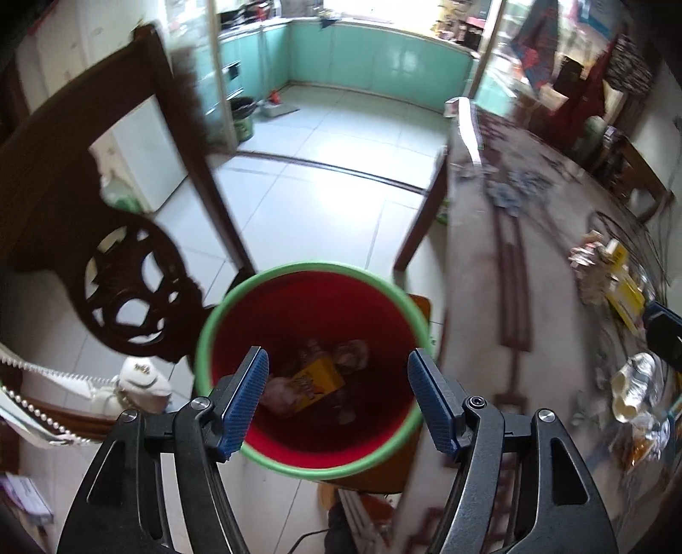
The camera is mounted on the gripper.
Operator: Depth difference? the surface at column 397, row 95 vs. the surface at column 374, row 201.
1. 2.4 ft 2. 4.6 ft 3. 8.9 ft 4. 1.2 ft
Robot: 1. 2.4 ft
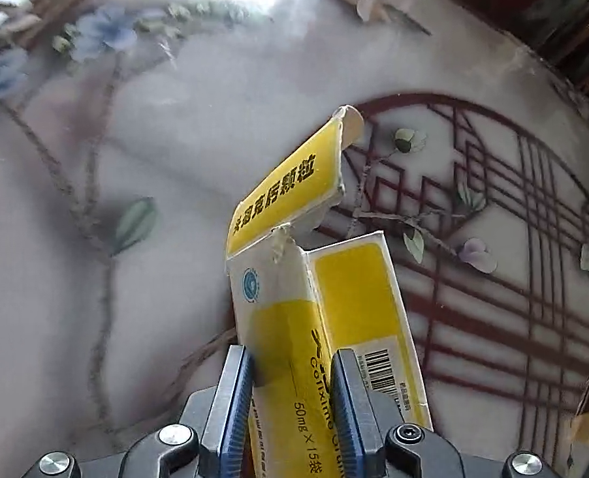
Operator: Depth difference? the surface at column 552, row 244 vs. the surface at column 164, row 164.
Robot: 0.3 ft.
